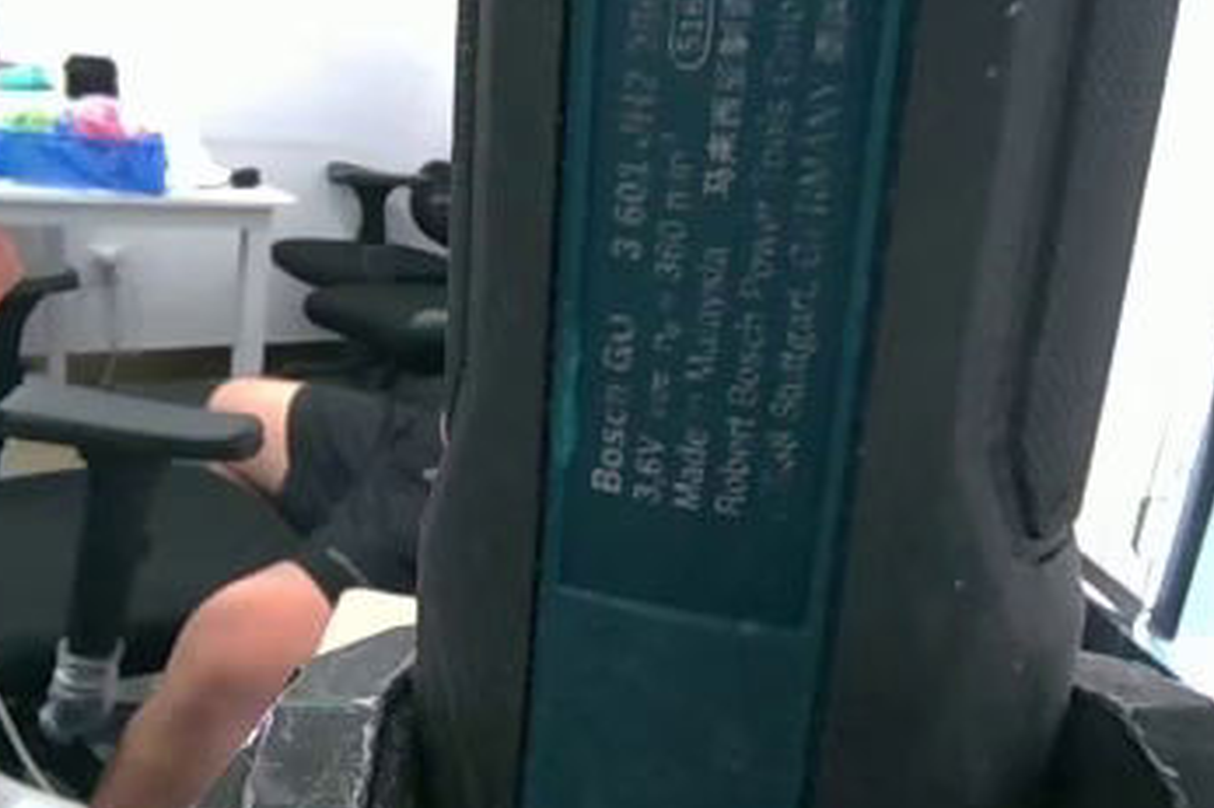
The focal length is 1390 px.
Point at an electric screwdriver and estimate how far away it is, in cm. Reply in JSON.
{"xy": [809, 78], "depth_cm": 6.0}
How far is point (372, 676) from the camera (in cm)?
8.5
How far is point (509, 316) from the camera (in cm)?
6.6
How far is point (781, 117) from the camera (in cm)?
6.0
